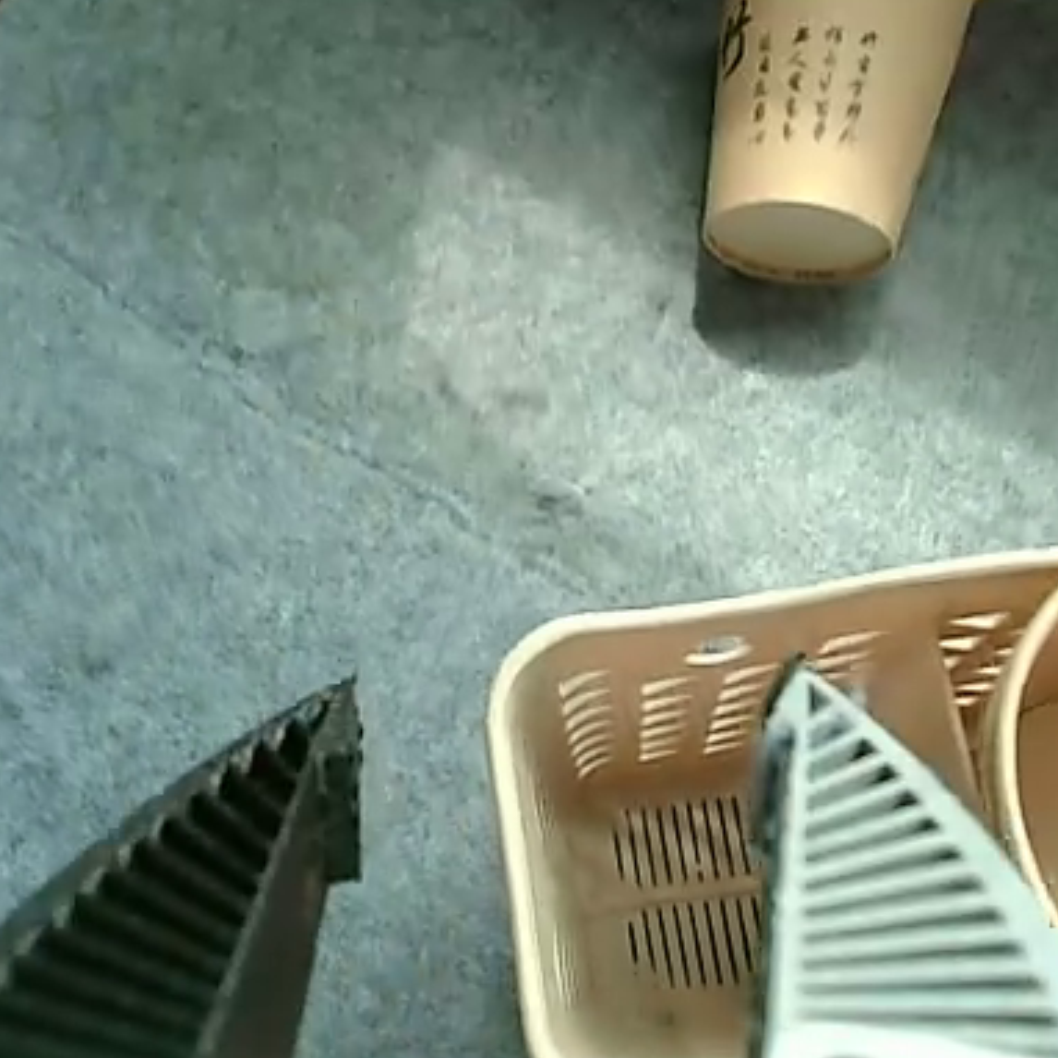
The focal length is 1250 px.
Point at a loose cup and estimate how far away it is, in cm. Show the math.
Pixel: (835, 73)
Edge pixels: (717, 71), (949, 89)
Apparent span = sqrt((949 - 717)**2 + (89 - 71)**2) = 233 px
Actual span ~ 6.3 cm
Distance from the camera = focal length * actual span / apparent span = 1250 * 6.3 / 233 = 33.8 cm
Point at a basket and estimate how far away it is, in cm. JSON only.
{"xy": [901, 674], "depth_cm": 22.0}
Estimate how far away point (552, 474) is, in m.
0.37
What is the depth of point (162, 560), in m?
0.38
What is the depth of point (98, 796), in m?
0.36
